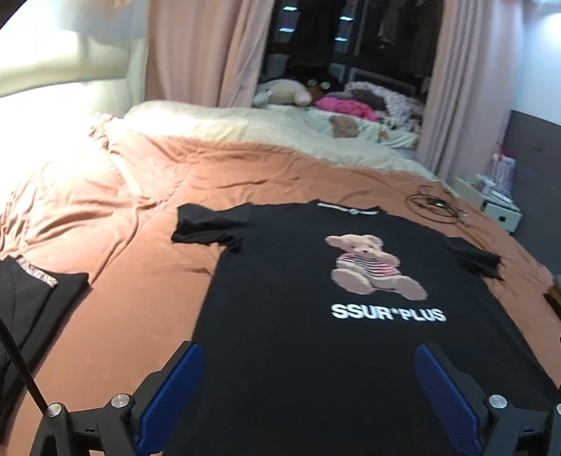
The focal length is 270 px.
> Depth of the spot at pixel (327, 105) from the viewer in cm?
173.3 centimeters
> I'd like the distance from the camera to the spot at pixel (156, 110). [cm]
117.9 centimeters
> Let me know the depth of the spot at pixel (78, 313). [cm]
31.2 centimeters
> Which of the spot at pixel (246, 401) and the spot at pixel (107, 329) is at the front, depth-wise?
the spot at pixel (246, 401)
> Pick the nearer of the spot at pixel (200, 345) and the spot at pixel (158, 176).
the spot at pixel (200, 345)
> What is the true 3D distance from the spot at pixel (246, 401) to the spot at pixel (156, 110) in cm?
135.6 centimeters
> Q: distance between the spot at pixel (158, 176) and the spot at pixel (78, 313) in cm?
59.4 centimeters
